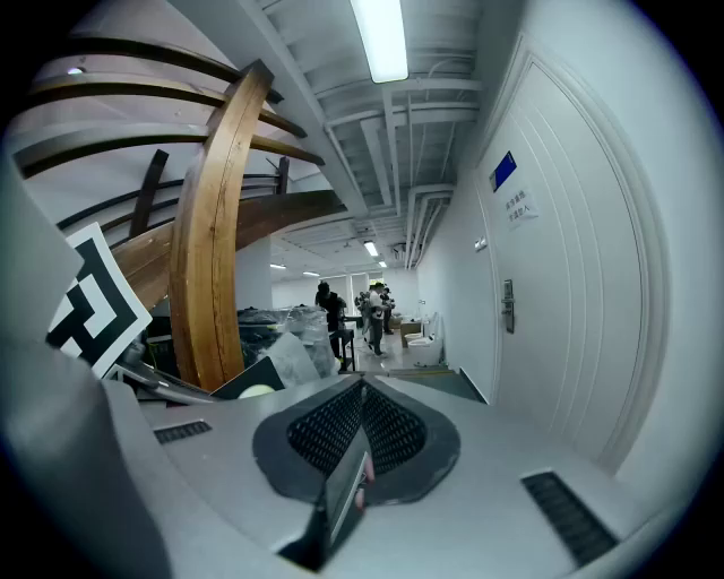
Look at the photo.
**Which of these is closer to the viewer: the grey dust bag @ x=284, y=355 or pixel x=393, y=370?**
the grey dust bag @ x=284, y=355

**Estimate the true distance between the grey dust bag @ x=284, y=355 and the curved wooden beam @ x=221, y=226. [m]**
approx. 0.44 metres

**At what distance from the camera does the curved wooden beam @ x=221, y=226 appear, in m?**
approx. 0.39 metres

**Does the camera see pixel x=449, y=369 from a shorter distance than pixel x=494, y=282? Yes or no?**
no

**I need to know which of pixel x=406, y=422 and pixel x=396, y=286 is farther from the camera.**
pixel x=396, y=286

**Which is the more distant of pixel x=421, y=366 and pixel x=462, y=308?**
pixel x=421, y=366

